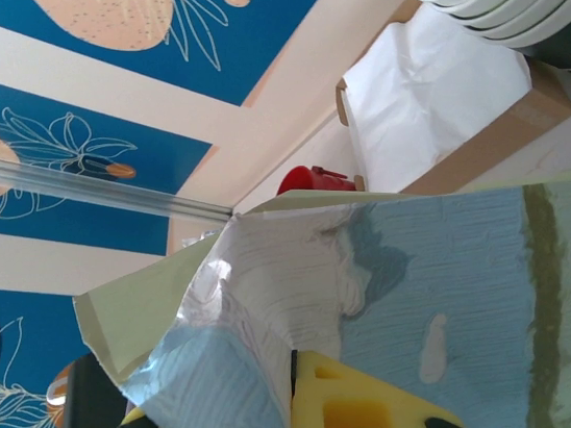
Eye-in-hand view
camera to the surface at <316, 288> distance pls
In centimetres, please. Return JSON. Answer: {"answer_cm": 10.3}
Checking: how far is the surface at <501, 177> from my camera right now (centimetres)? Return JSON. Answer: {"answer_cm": 37.5}
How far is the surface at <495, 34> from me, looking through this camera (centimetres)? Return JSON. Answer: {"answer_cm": 27.0}
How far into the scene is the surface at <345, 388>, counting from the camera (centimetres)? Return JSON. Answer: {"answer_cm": 7.1}
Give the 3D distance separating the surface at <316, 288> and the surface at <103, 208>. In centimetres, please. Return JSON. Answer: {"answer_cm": 90.5}
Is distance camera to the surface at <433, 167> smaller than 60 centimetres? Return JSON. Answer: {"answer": true}
